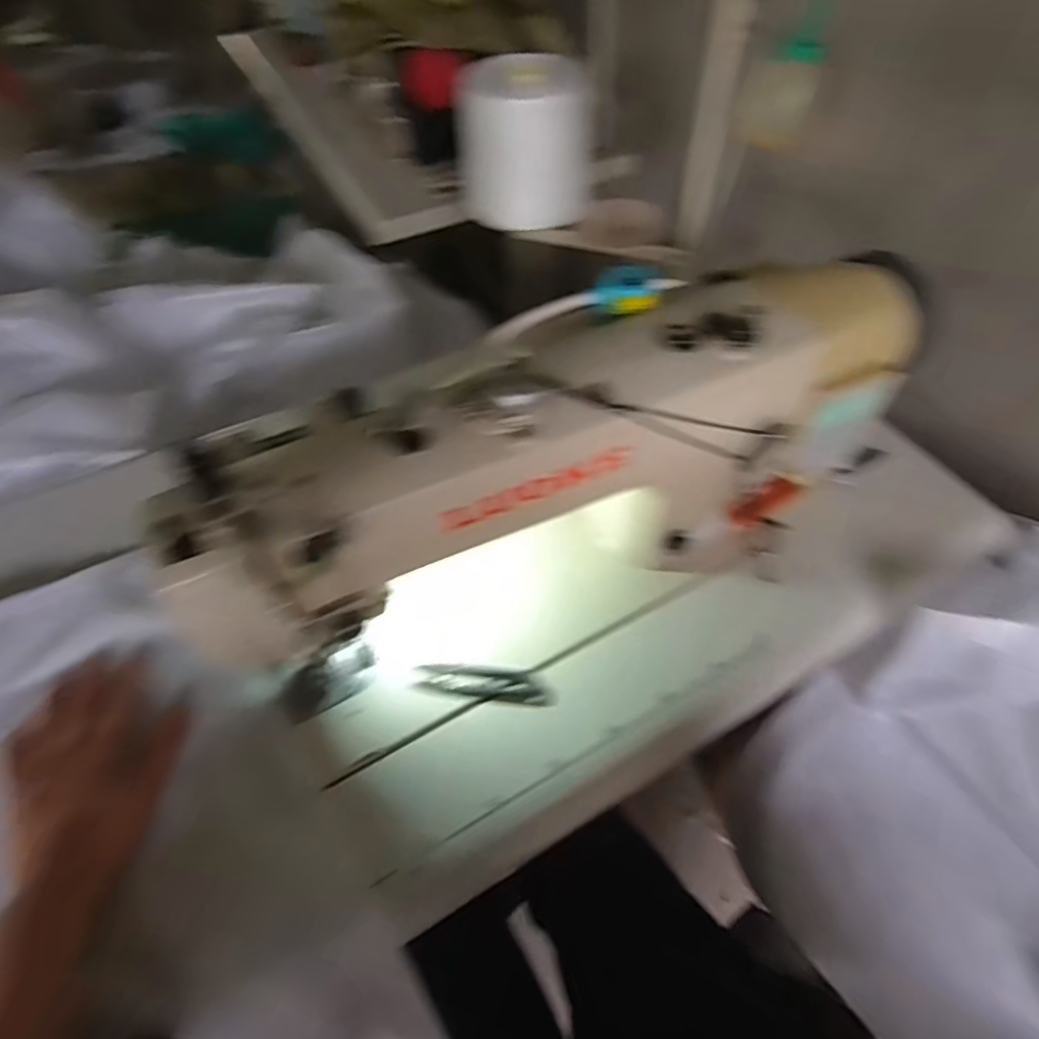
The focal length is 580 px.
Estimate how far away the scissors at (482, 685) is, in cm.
47.2
